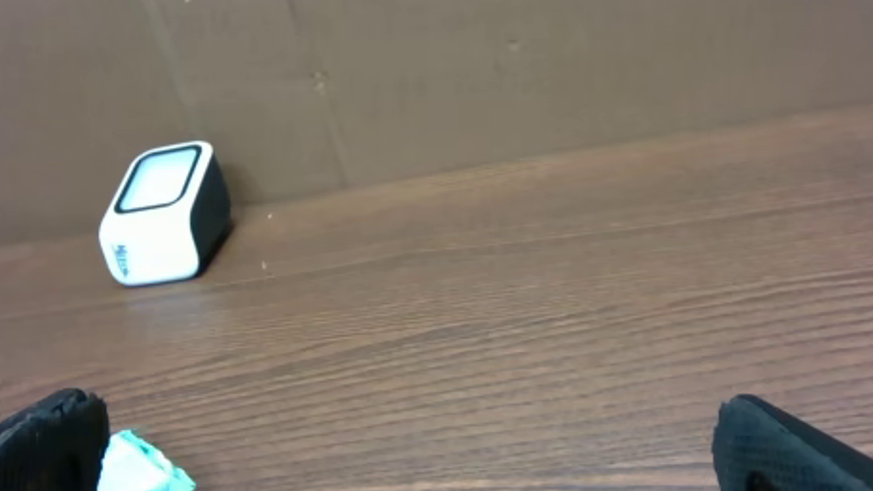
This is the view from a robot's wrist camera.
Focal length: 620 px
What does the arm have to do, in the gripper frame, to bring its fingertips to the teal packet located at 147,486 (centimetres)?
13.7 cm left; 18.5 cm down; 14.4 cm forward

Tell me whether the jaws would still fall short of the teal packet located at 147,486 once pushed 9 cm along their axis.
Yes

